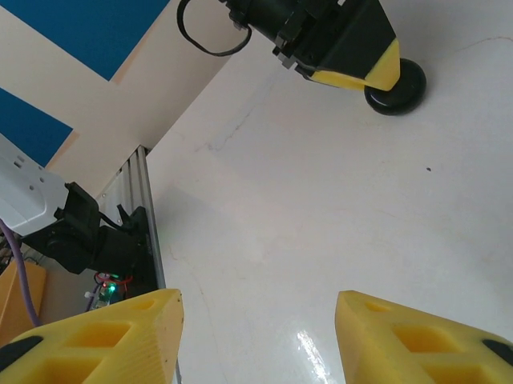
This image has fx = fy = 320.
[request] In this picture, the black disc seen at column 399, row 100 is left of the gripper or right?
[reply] Pretty sure it's right.
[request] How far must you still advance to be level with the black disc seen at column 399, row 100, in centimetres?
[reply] 20.2 centimetres ahead.
